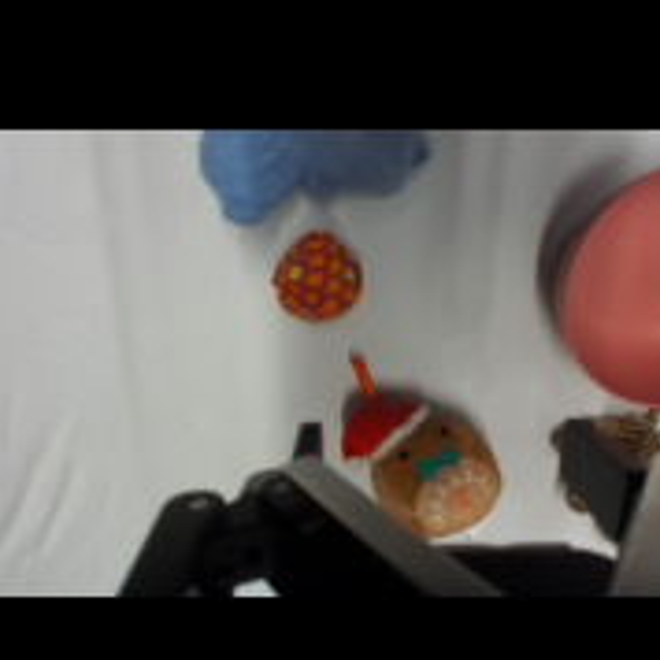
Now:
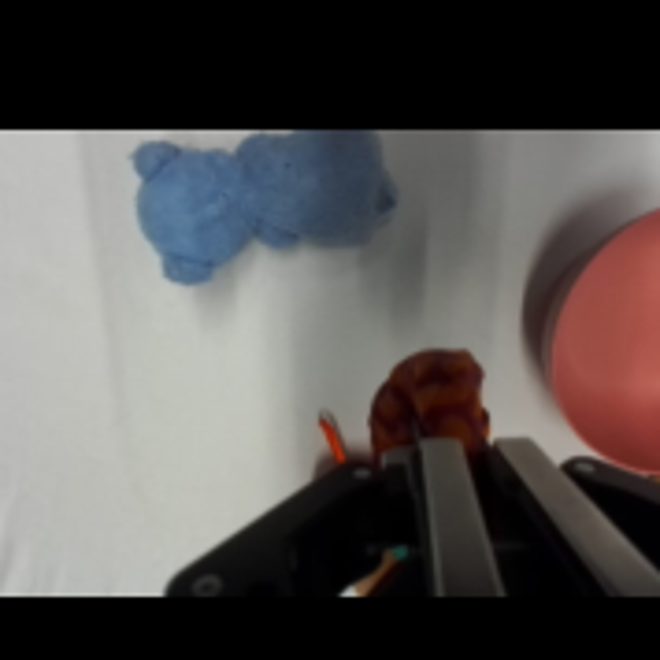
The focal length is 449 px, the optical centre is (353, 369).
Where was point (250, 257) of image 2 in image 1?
[291, 204]
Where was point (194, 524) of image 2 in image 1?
[233, 450]
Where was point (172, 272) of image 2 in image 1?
[231, 213]
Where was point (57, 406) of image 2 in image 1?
[112, 340]
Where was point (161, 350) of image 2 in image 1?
[207, 290]
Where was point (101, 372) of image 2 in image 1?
[153, 310]
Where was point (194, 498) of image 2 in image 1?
[234, 427]
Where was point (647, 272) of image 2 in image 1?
[651, 228]
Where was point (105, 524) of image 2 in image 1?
[153, 448]
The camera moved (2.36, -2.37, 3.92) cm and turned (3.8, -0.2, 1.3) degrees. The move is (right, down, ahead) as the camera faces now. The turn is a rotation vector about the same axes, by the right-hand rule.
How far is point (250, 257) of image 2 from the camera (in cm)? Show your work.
Match in image 1: (291, 204)
Lens distortion: small
With the camera's turn undone = (291, 204) rotated by (-3.8, 0.2, -1.3) degrees = (291, 238)
Disparity in x = 291 - 250 = 41 px
Pixels from centre = 291 - 353 = -62 px
Depth = (focal length * move right - pixels from centre * move ahead) / disparity = (449 * 2.36 - (-62) * 3.92) / 41 = (1059.64 - (-243.04)) / 41 = 1302.68 / 41 = 31.8 cm
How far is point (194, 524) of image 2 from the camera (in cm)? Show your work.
Match in image 1: (233, 450)
Lens distortion: small
With the camera's turn undone = (233, 450) rotated by (-3.8, 0.2, -1.3) degrees = (235, 484)
Disparity in x = 235 - 194 = 41 px
Pixels from centre = 235 - 353 = -118 px
Depth = (focal length * move right - pixels from centre * move ahead) / disparity = (449 * 2.36 - (-118) * 3.92) / 41 = (1059.64 - (-462.56)) / 41 = 1522.2 / 41 = 37.1 cm
